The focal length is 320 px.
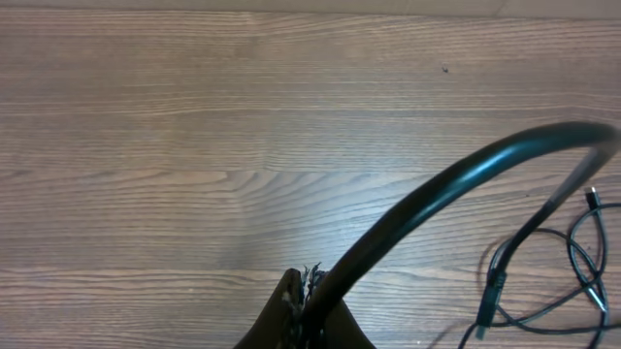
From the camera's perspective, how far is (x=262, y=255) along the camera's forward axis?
38.8cm

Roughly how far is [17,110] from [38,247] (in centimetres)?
19.8

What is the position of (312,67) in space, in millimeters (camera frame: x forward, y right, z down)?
(461, 2, -158)

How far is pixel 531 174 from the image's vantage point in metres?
0.427

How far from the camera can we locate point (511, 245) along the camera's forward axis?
0.400m

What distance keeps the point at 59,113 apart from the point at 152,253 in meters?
0.241

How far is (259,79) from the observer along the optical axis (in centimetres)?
45.4

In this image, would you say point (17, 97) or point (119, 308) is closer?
point (119, 308)

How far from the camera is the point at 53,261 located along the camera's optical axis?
1.240ft

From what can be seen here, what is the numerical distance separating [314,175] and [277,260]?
11.8 cm

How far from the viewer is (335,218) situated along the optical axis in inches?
15.86

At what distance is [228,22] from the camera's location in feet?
1.570

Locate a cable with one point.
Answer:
[456, 184]

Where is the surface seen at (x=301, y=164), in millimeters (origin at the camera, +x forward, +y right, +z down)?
(421, -14, -14)

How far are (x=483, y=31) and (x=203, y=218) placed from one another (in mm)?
501

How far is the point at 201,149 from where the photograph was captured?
422 mm

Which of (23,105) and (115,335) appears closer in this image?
(115,335)

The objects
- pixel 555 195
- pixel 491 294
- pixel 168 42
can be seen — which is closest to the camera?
pixel 491 294
